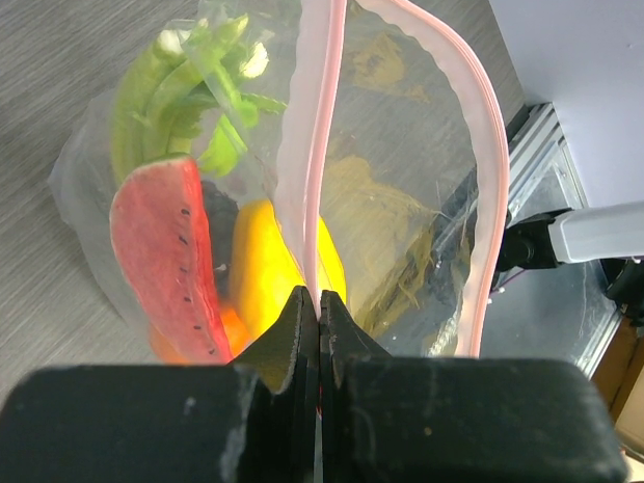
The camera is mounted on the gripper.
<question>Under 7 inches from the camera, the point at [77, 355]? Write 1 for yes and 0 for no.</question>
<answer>0</answer>
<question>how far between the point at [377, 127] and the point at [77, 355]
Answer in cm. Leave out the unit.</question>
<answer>40.7</answer>
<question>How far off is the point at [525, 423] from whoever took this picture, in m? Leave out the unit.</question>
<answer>0.031</answer>
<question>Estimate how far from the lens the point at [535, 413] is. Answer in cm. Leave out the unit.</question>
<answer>3.1</answer>
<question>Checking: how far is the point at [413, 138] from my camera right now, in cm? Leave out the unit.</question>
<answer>54.6</answer>
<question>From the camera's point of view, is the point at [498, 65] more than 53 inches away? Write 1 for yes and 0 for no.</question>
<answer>0</answer>
